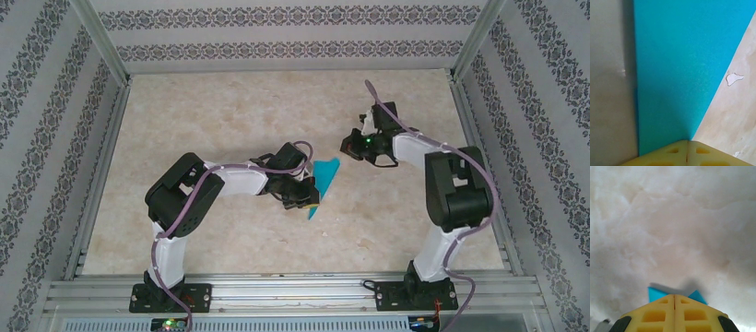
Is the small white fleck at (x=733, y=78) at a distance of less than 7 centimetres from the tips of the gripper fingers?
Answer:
yep
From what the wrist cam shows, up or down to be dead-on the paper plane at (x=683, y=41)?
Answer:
Going by the hand-eye camera, the hand must shift toward the paper plane at (x=683, y=41) up.
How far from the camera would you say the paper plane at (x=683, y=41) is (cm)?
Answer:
The camera is separated from the paper plane at (x=683, y=41) by 6.4 centimetres.
